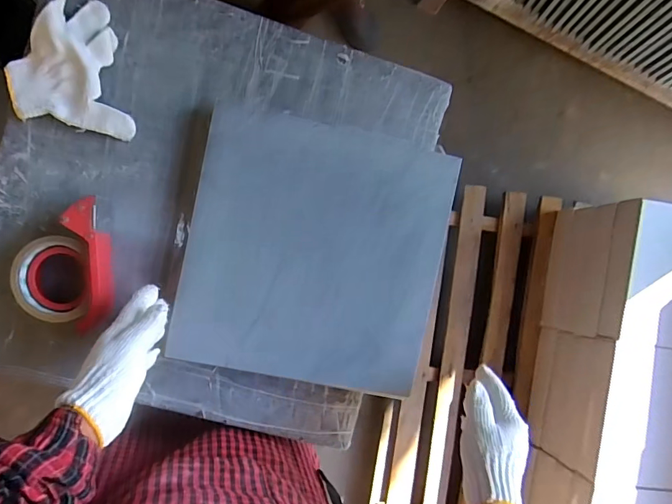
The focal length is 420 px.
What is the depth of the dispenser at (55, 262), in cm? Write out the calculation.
Edges: (83, 197), (83, 332)
True size: about 15.1 cm
Apparent size = 332 - 197 = 135 px
Distance from the camera = focal length * true size / apparent size = 420 * 15.1 / 135 = 47.0 cm
